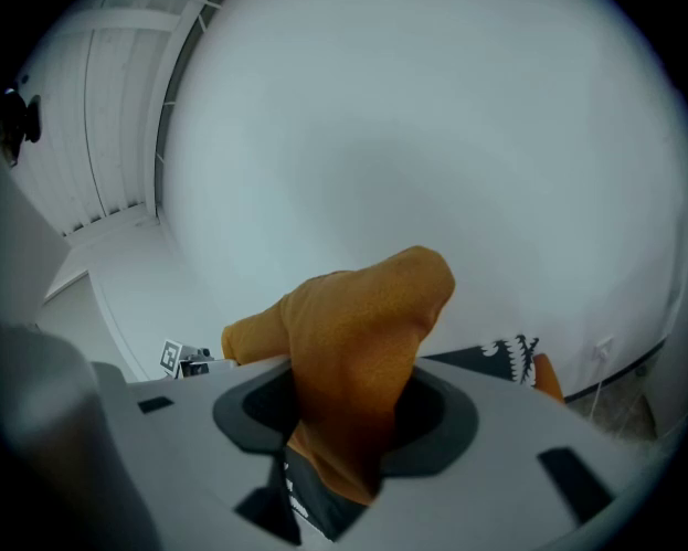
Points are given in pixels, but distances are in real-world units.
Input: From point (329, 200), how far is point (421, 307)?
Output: 15.8 inches
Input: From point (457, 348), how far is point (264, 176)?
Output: 31.9 inches
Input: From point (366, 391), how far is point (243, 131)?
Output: 29.7 inches
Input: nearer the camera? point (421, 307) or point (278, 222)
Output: point (421, 307)
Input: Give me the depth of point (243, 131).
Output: 16.6 inches
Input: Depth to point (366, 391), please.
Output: 2.8 inches
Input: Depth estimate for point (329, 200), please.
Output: 16.1 inches
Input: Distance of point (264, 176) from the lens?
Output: 18.4 inches
